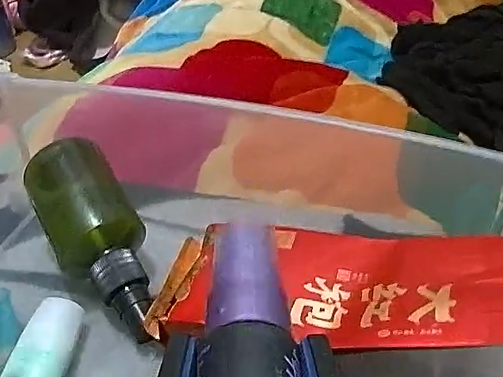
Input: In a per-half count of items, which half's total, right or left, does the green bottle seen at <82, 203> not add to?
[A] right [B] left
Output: [A]
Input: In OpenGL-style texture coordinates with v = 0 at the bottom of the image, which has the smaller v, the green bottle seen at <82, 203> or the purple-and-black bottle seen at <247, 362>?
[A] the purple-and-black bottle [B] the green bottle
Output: [A]
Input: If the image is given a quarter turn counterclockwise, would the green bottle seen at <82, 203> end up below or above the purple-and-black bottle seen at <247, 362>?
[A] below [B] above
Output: [A]
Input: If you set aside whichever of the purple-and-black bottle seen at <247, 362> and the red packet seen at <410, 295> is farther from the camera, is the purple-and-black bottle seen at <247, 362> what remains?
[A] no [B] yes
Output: [B]
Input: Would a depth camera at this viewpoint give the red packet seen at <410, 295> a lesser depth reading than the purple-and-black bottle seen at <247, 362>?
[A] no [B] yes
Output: [A]
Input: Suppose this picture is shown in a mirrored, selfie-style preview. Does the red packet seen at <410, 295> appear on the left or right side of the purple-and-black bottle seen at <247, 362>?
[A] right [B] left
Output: [B]
